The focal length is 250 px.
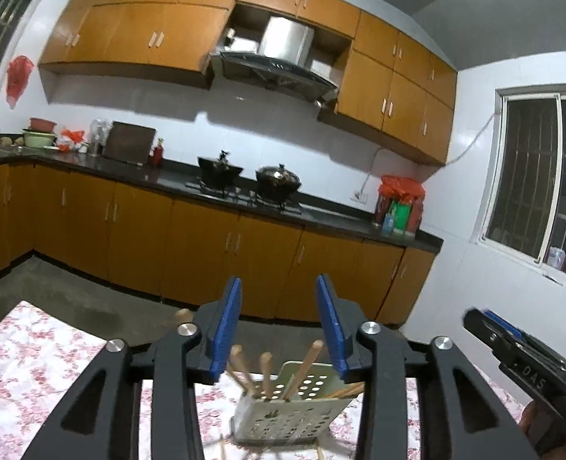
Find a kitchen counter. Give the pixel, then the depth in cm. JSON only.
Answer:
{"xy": [176, 184], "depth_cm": 132.2}

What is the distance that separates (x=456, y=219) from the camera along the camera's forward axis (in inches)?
62.51

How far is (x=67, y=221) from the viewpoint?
44.66 inches

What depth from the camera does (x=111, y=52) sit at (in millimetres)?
1061

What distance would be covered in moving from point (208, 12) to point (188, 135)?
952 mm

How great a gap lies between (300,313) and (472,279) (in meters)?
1.254

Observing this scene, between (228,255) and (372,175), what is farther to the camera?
(372,175)

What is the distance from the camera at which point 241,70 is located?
1.407 metres

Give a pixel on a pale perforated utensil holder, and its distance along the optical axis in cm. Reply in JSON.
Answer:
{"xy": [292, 412], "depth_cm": 23.3}

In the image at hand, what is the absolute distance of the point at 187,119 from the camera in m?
1.648

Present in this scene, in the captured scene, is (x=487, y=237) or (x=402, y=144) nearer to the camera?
(x=487, y=237)

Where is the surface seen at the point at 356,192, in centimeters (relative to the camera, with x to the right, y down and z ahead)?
(63.2, -31.6, 205.6)

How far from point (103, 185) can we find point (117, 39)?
1078 mm

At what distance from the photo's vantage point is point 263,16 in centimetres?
129.8

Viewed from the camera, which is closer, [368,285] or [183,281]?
[183,281]

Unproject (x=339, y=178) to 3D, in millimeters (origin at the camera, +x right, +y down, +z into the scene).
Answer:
(474, -426, 1996)

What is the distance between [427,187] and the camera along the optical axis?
196.3 cm

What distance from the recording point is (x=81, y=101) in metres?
1.380

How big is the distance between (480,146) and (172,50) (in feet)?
7.608

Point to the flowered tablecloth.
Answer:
[39, 380]
